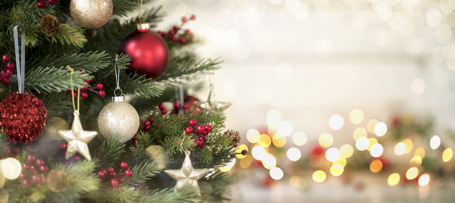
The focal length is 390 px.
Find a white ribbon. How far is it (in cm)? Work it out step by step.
Pixel: (21, 60)
Endpoints: (18, 25), (21, 92)
Size in pixels = √((21 − 18)² + (92 − 25)²) = 67 px
Physical size ≈ 8.3 cm
Distance from the camera = focal length × physical size ÷ size in pixels = 390 × 8.3 ÷ 67 = 48.3 cm
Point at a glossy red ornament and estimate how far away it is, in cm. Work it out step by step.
Pixel: (146, 51)
Endpoints: (134, 31), (159, 75)
Size in pixels = √((159 − 134)² + (75 − 31)²) = 51 px
Physical size ≈ 7.7 cm
Distance from the camera = focal length × physical size ÷ size in pixels = 390 × 7.7 ÷ 51 = 58.9 cm
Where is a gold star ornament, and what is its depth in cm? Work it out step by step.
Pixel: (77, 138)
Endpoints: (74, 110), (87, 159)
Size in pixels = √((87 − 74)² + (159 − 110)²) = 51 px
Physical size ≈ 6.3 cm
Distance from the camera = focal length × physical size ÷ size in pixels = 390 × 6.3 ÷ 51 = 48.2 cm
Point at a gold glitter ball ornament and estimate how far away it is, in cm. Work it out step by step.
Pixel: (118, 120)
Endpoints: (112, 96), (125, 140)
Size in pixels = √((125 − 112)² + (140 − 96)²) = 46 px
Physical size ≈ 6.2 cm
Distance from the camera = focal length × physical size ÷ size in pixels = 390 × 6.2 ÷ 46 = 52.6 cm
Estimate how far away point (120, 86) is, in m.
0.610
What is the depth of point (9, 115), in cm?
47.1
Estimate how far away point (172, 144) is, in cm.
53.8
